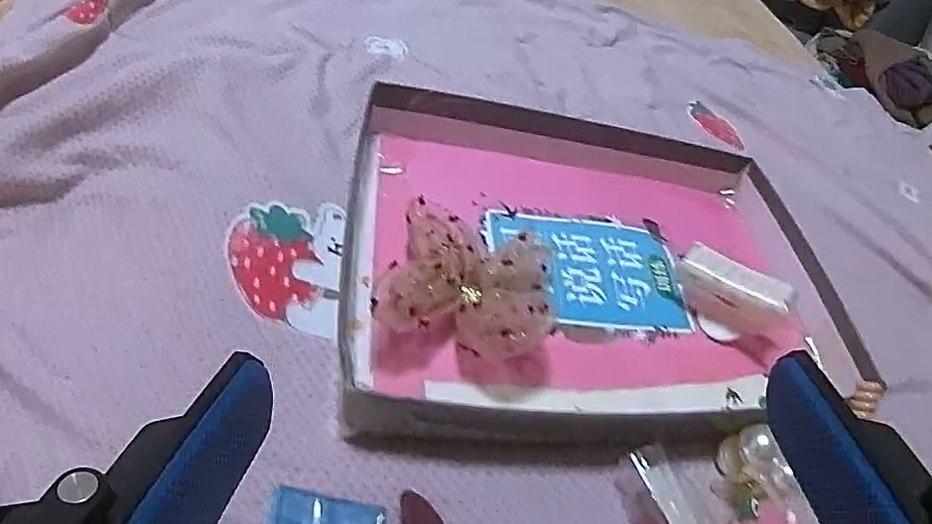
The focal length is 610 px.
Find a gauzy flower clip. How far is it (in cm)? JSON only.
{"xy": [447, 280], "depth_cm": 28.8}
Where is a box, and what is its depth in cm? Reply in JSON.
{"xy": [628, 369], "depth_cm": 31.3}
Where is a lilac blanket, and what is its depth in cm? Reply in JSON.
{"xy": [6, 284], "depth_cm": 21.9}
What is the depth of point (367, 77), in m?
0.432
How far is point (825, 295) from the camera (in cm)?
37.2
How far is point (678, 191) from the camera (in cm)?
46.5
